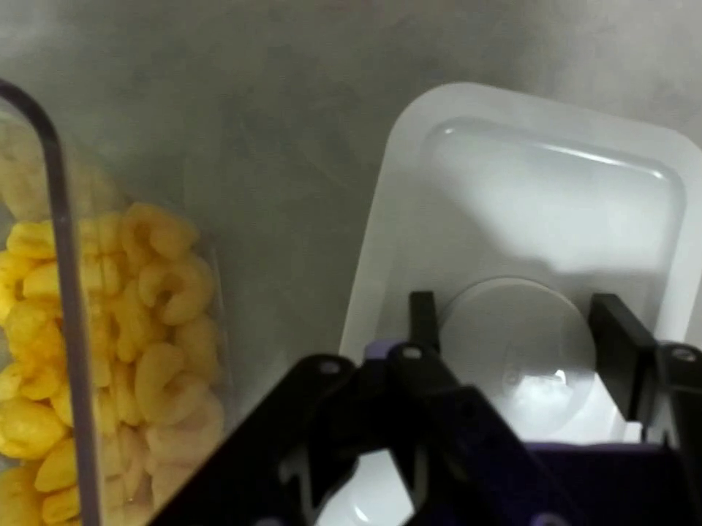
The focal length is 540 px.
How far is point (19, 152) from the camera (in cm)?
26.5
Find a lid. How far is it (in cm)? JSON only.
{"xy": [565, 197], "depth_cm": 17.2}
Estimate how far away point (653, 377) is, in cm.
12.4
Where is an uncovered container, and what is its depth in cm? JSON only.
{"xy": [71, 292], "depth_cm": 16.3}
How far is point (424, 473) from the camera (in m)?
0.103
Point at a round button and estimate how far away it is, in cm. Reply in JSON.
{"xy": [514, 351], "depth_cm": 16.8}
